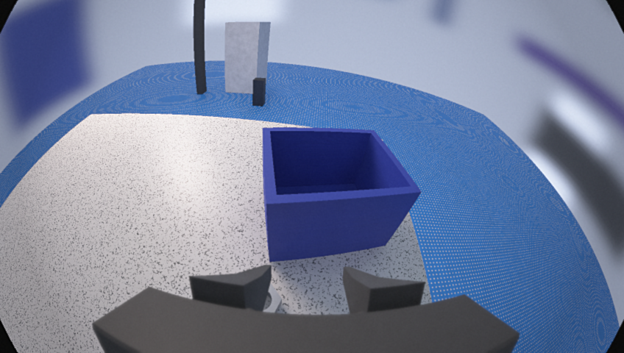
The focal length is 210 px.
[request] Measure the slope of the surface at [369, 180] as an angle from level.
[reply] 90°
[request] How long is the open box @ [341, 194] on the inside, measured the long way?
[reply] 0.114 m
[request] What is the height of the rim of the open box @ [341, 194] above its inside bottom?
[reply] 0.080 m
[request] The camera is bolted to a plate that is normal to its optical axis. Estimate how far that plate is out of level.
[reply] 50°
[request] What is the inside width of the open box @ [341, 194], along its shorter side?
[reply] 0.089 m
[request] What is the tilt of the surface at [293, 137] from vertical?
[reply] 0°
